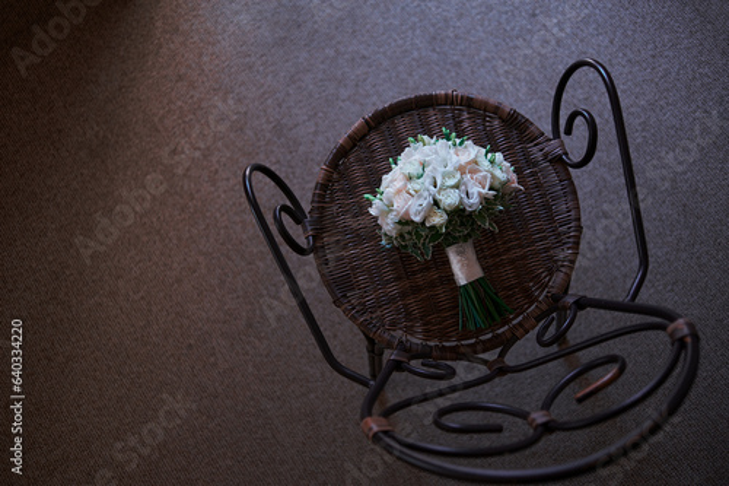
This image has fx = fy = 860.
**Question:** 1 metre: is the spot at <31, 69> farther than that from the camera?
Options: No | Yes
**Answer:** Yes

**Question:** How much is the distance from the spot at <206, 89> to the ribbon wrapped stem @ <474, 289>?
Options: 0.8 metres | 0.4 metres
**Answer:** 0.8 metres

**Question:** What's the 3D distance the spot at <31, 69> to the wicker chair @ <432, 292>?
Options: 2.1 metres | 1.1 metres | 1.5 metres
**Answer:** 1.1 metres

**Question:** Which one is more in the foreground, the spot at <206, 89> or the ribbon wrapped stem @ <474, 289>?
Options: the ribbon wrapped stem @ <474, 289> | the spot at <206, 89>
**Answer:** the ribbon wrapped stem @ <474, 289>

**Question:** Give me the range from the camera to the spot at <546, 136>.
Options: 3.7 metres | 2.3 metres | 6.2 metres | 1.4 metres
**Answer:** 1.4 metres

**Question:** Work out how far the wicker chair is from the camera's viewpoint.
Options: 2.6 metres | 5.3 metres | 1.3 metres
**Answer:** 1.3 metres

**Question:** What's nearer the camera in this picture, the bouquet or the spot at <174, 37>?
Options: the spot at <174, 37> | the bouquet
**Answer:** the bouquet

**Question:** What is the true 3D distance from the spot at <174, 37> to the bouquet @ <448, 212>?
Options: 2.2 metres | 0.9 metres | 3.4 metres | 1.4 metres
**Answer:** 0.9 metres

